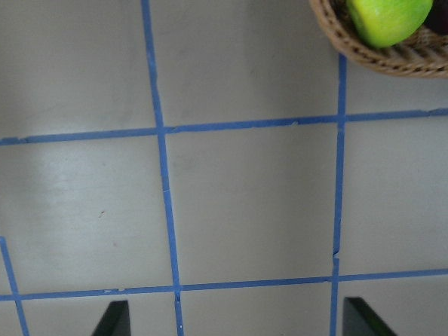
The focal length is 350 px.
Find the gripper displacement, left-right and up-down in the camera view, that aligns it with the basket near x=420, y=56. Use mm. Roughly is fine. 229mm to the right, 177mm up
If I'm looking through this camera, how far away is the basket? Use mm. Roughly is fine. 396mm
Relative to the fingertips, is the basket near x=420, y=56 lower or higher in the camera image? higher
